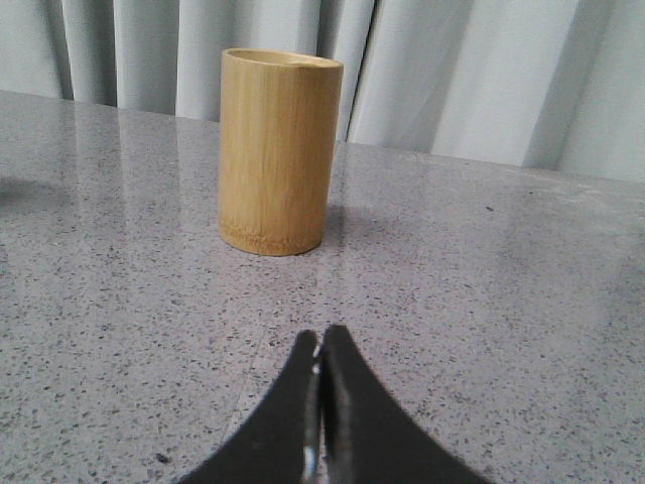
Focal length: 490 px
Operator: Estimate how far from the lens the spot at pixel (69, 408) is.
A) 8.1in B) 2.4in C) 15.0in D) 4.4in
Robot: A) 8.1in
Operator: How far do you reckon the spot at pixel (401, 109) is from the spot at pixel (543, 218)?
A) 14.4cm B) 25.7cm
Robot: B) 25.7cm
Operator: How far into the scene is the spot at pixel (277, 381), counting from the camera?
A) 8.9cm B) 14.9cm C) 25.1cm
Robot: A) 8.9cm
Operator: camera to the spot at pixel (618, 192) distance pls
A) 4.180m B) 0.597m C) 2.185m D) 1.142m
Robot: B) 0.597m
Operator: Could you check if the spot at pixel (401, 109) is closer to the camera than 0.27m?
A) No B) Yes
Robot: A) No
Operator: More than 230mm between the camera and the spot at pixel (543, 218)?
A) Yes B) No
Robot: A) Yes
